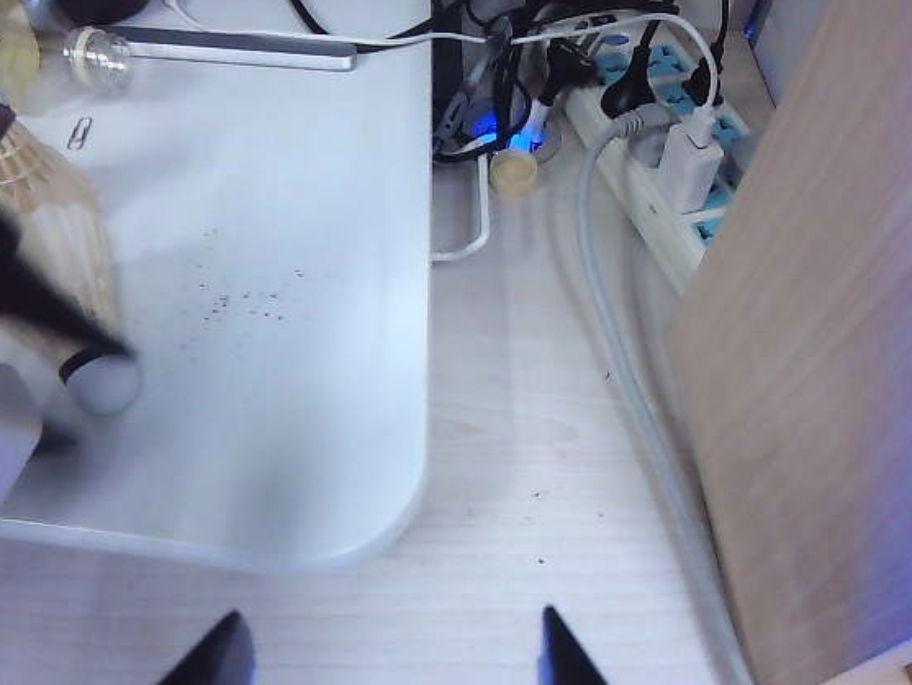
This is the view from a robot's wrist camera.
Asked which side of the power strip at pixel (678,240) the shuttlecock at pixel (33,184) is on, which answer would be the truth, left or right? Left.
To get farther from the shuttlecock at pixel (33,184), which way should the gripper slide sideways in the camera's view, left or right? Right.
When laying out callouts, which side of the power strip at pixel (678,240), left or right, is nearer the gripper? Left.
